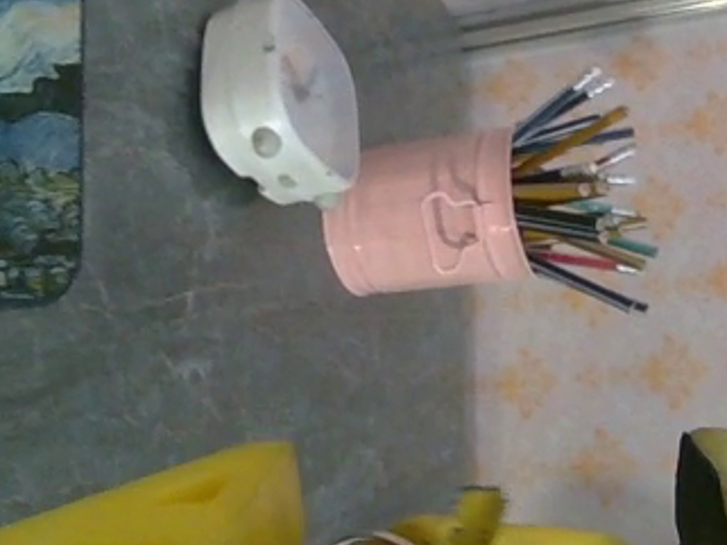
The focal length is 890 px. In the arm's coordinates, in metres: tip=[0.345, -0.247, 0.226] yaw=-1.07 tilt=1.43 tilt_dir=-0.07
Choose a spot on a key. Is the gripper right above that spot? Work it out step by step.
Key: at (454, 539)
Spot straight below the gripper: left of the picture
Gap right in the picture: about 0.028 m
Gap up in the picture: about -0.001 m
Picture right, in the arm's axes = (cos(yaw), sin(yaw)) = (cos(-1.07), sin(-1.07)) = (0.480, -0.877)
Picture up, in the arm's axes = (-sin(yaw), cos(yaw)) = (0.877, 0.480)
Move = gap right * picture right + gap up * picture up = 0.028 * (0.480, -0.877) + (-0.001) * (0.877, 0.480) = (0.013, -0.025) m
Goal = tip + move = (0.345, -0.247) + (0.013, -0.025) = (0.358, -0.272) m
Length of the move = sqrt(0.013^2 + (-0.025)^2) = 0.028 m
Lined up (within 0.02 m)? 0.028 >= 0.02, so no
